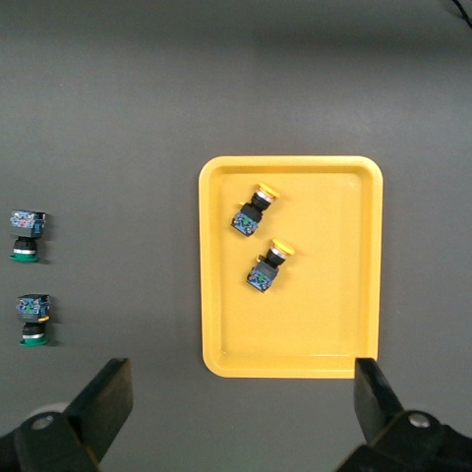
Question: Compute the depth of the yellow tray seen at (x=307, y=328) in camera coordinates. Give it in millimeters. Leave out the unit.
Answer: 602

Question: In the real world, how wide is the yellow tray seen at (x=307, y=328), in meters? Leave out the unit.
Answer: 0.267

